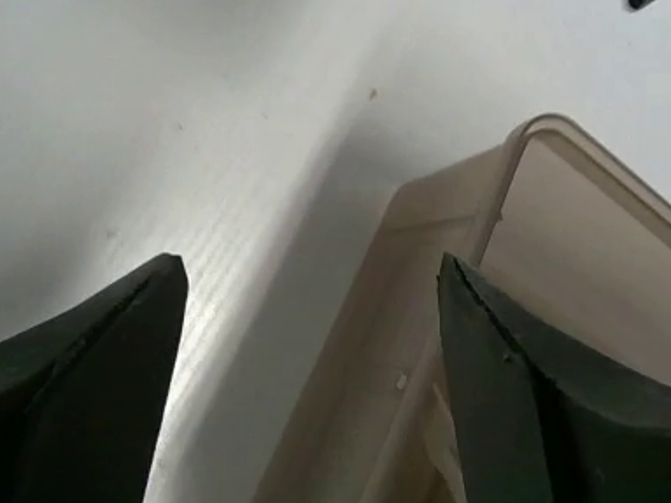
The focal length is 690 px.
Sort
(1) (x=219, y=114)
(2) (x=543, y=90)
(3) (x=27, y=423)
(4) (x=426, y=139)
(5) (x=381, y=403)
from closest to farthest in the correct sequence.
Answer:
(3) (x=27, y=423) → (5) (x=381, y=403) → (1) (x=219, y=114) → (4) (x=426, y=139) → (2) (x=543, y=90)

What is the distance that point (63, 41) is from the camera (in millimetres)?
279

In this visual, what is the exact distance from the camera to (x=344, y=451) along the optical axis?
26.6 centimetres

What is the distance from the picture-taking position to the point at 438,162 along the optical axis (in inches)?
14.57

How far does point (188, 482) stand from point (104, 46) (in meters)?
0.188

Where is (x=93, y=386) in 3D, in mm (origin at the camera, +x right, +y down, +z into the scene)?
(-34, 19, 98)

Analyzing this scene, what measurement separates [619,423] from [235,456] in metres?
0.263

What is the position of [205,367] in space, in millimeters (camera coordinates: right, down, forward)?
(-56, 50, 303)

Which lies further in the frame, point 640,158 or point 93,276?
point 640,158

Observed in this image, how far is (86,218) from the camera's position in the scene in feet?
0.922

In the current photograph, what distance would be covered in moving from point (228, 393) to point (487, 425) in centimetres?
21.5

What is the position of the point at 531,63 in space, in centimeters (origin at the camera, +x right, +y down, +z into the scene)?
(11.9, -11.4, 40.8)

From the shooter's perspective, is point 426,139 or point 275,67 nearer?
point 275,67

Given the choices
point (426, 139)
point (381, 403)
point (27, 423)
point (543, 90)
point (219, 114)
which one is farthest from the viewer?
point (543, 90)

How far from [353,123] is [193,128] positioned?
84 millimetres

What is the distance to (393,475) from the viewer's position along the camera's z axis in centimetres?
22.9

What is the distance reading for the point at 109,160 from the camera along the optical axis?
28.6cm

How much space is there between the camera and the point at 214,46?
31.0cm

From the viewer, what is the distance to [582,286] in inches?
15.32

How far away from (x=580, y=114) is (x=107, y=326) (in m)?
0.386

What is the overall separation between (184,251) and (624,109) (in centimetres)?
31.1

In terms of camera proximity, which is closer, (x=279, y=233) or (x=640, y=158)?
(x=279, y=233)

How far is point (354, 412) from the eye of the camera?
278mm
